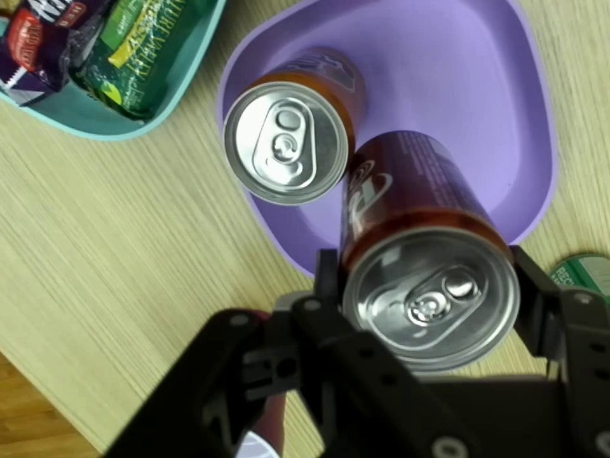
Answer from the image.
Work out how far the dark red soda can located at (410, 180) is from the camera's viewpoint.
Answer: Roughly 0.160 m from the viewpoint.
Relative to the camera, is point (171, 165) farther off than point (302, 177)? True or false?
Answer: true
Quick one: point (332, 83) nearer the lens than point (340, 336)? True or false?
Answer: false
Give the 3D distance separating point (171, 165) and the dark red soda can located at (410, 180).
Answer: 0.217 m
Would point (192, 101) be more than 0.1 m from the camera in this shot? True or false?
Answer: true
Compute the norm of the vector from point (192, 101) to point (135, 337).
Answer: About 0.223 m apart.
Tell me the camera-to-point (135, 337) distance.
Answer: About 0.418 m from the camera.
